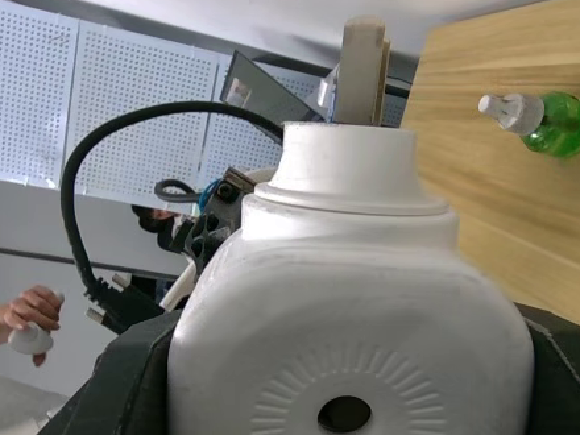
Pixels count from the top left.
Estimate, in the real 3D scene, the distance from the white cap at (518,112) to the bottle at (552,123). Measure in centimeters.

2.6 centimetres

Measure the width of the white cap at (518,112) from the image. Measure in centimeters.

2.6 centimetres

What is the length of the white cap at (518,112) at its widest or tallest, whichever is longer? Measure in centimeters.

4.0 centimetres

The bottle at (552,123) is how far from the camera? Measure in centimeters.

36.4 centimetres

